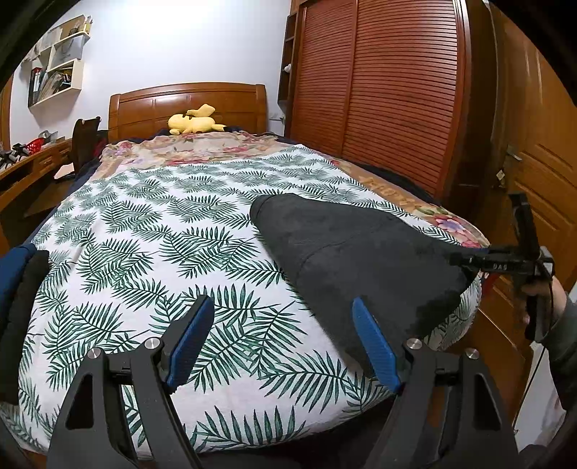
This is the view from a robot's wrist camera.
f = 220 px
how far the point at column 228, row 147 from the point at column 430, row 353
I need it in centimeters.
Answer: 129.3 cm
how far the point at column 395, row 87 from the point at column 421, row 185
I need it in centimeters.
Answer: 41.5 cm
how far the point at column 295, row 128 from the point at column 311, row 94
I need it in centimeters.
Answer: 29.8 cm
